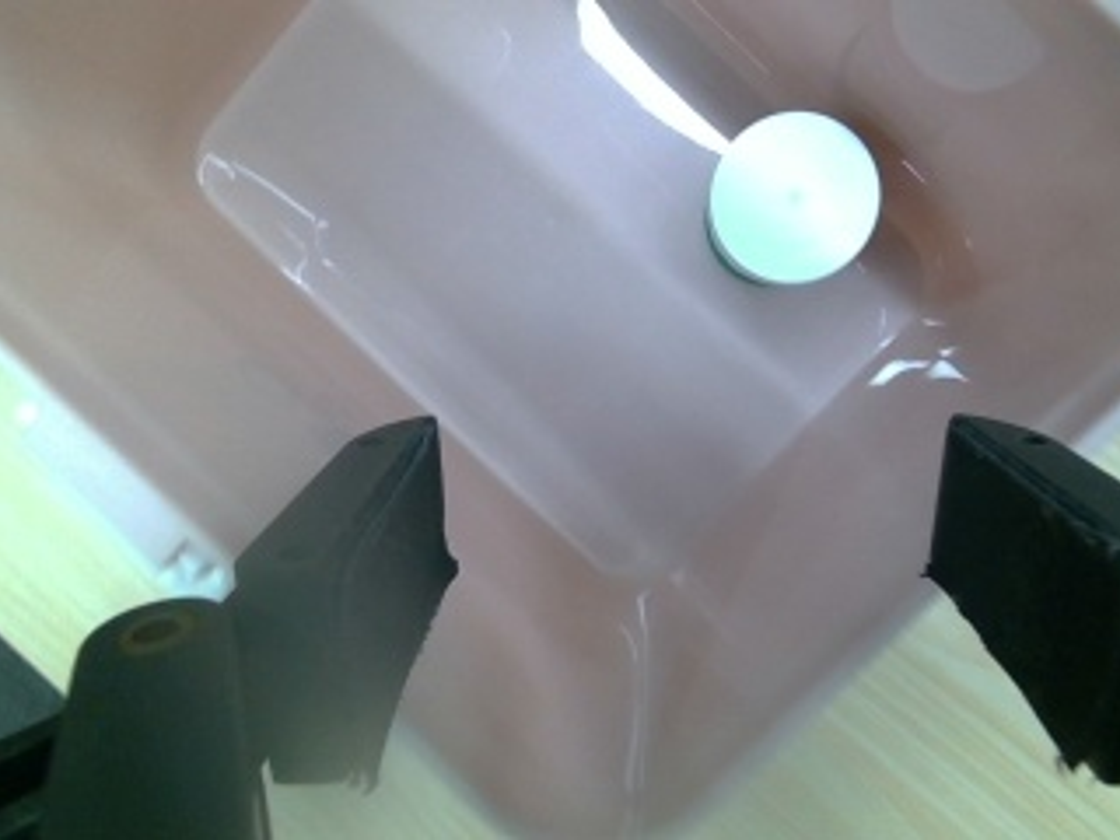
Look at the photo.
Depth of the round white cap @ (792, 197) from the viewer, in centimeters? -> 18.2 cm
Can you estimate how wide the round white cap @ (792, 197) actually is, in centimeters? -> 4.1 cm
